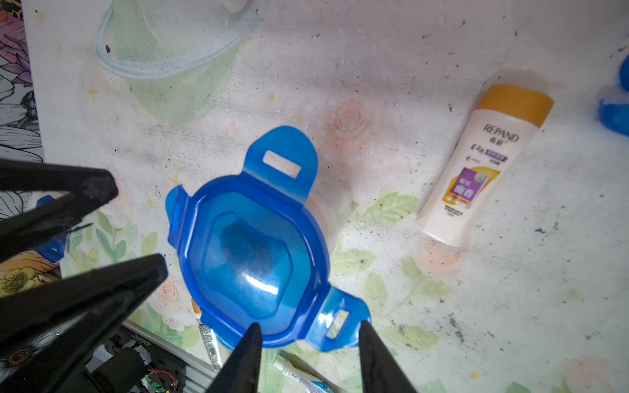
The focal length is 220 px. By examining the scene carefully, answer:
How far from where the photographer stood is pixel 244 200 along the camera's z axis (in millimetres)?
101

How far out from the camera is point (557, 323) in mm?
197

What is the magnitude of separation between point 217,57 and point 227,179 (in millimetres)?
217

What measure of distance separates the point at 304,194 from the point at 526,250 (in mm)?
221

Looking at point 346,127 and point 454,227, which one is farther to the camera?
point 346,127

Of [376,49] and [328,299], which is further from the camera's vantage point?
[376,49]

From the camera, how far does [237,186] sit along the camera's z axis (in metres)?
0.101

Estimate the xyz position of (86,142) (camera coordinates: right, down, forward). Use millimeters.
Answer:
(-354, -94, 351)

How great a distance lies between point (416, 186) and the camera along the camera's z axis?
212 mm

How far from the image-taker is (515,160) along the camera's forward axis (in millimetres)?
184

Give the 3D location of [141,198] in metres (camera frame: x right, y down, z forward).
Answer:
(-0.253, -0.010, 0.335)

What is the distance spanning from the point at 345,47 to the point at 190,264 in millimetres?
214

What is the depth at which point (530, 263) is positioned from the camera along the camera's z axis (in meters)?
0.194

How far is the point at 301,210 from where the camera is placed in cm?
9.8

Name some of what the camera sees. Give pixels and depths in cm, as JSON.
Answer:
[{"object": "lid", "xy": [255, 245], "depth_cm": 10.4}, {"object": "white orange-capped bottle", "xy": [484, 170], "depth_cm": 17.0}]

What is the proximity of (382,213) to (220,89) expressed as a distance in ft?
0.740

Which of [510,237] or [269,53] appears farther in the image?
[269,53]

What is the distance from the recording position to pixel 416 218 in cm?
21.8
